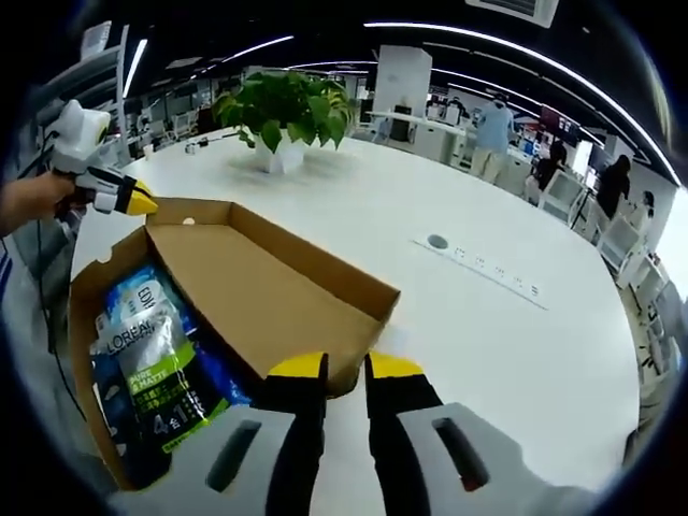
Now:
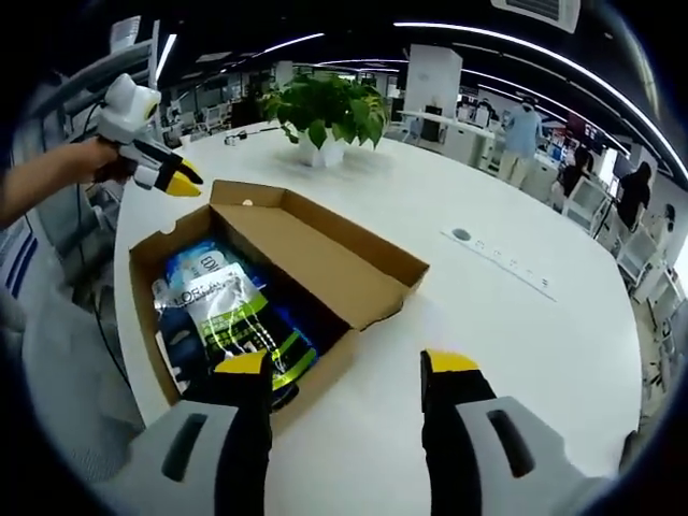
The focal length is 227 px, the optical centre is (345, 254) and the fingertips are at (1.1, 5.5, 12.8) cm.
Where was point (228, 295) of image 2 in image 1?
[157, 341]
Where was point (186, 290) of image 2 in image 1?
[117, 333]
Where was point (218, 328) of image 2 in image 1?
[146, 385]
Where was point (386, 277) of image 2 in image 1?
[347, 308]
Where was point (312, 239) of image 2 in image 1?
[258, 263]
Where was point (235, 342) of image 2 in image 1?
[164, 404]
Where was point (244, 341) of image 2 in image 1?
[173, 403]
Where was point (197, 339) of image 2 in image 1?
[127, 396]
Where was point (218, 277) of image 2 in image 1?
[149, 318]
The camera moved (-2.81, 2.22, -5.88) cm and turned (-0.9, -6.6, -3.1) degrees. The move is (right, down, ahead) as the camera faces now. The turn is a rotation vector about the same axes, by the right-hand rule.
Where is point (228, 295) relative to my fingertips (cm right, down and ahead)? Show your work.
In image 1: (157, 341)
Lens distortion: too large to triangulate
Depth ≈ 21.2 cm
Right of the camera ≈ -12.2 cm
Down from the camera ≈ 4.3 cm
From the fingertips = (right, down, depth) − fingertips = (-12.2, 4.3, 21.2) − (1.1, 5.5, 12.8) = (-13.3, -1.2, 8.4) cm
Would the fingertips close on that exact spot? no
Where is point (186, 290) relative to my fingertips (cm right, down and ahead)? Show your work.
In image 1: (117, 333)
Lens distortion: too large to triangulate
Depth ≈ 20.6 cm
Right of the camera ≈ -17.7 cm
Down from the camera ≈ 4.1 cm
From the fingertips = (right, down, depth) − fingertips = (-17.7, 4.1, 20.6) − (1.1, 5.5, 12.8) = (-18.8, -1.4, 7.8) cm
Would the fingertips close on that exact spot? no
